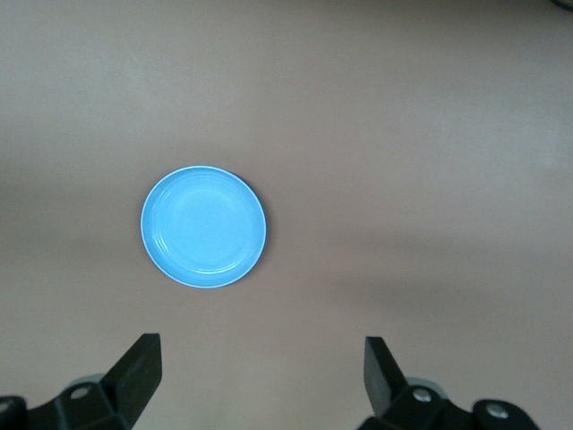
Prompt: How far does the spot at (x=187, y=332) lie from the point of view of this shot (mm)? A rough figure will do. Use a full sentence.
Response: The spot at (x=187, y=332) lies at roughly 600 millimeters from the camera.

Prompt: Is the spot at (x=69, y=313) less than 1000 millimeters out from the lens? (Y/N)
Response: Y.

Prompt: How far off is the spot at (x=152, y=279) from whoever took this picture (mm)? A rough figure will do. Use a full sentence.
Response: The camera is separated from the spot at (x=152, y=279) by 582 millimeters.

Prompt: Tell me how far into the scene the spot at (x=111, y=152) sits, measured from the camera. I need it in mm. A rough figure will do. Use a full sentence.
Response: The estimated depth of the spot at (x=111, y=152) from the camera is 544 millimeters.

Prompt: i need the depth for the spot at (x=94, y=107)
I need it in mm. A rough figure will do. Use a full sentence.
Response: From where the picture was taken, the spot at (x=94, y=107) is about 531 millimeters away.

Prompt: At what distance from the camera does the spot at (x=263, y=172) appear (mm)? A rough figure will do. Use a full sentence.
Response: The spot at (x=263, y=172) lies at roughly 549 millimeters from the camera.

